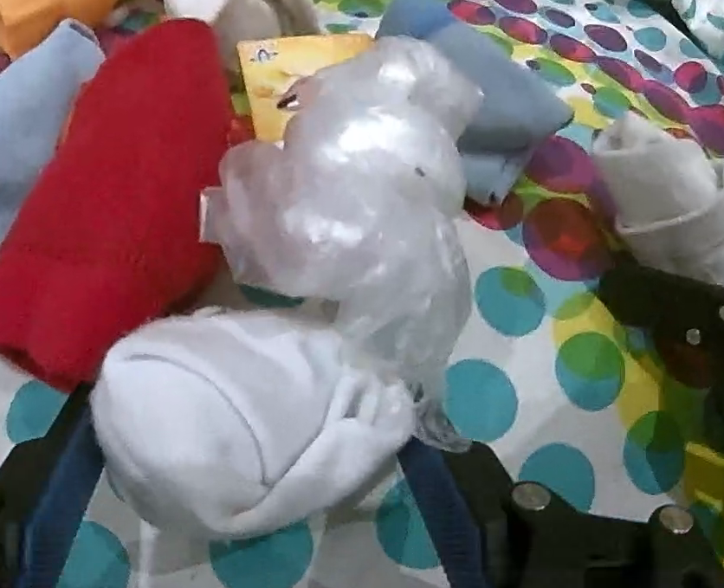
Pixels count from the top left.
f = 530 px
The distance between the lens and the point at (676,448) is 14.0 centimeters.
The distance between the lens and the point at (706,229) is 13.7 centimeters.
The distance between the lens and the point at (198,23) is 12.2 centimeters.
The distance between the lens and the point at (113,361) is 8.7 centimeters.
The distance between the lens and the point at (608,443) is 14.0 centimeters.
